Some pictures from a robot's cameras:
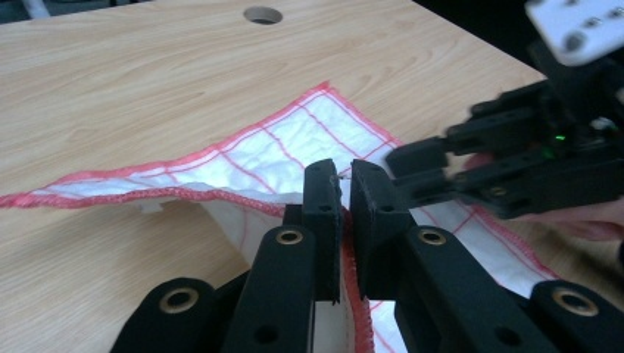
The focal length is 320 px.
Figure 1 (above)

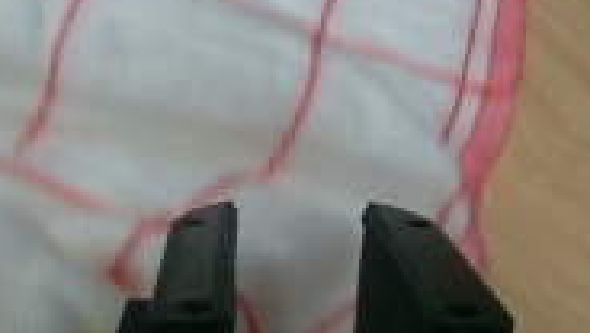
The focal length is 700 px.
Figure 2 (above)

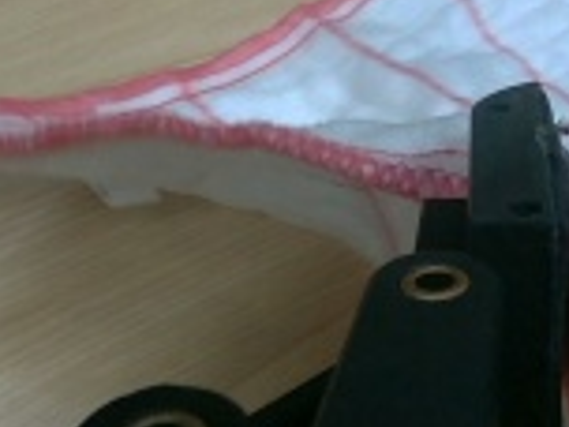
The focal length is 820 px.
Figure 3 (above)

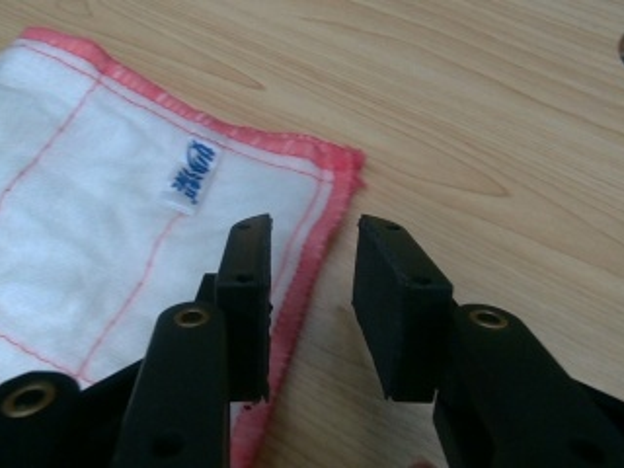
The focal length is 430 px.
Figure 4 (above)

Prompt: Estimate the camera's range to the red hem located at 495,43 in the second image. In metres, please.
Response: 0.175 m.

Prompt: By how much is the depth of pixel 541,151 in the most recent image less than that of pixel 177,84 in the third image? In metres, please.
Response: 0.073 m.

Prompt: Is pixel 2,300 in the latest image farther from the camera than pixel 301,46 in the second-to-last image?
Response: No.

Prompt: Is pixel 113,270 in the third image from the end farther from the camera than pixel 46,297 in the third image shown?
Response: No.

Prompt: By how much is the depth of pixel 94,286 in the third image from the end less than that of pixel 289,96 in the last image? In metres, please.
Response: 0.055 m.

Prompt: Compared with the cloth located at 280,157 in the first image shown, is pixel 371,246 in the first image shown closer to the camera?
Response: Yes.

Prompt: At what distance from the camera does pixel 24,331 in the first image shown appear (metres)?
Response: 0.163 m.

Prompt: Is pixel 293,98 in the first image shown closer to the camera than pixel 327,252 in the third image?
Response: No.

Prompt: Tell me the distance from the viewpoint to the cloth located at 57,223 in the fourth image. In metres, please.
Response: 0.123 m.

